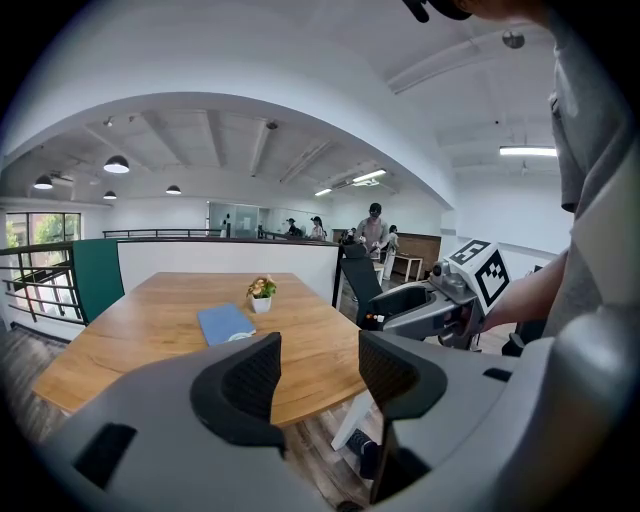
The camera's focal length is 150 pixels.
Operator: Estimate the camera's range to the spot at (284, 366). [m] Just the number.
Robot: 0.33
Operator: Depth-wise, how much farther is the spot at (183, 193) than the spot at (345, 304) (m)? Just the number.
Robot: 1.73
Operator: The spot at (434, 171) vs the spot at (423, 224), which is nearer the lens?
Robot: spot at (434, 171)
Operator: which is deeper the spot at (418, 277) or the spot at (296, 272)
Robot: spot at (418, 277)
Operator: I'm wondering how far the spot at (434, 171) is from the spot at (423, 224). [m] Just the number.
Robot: 2.19
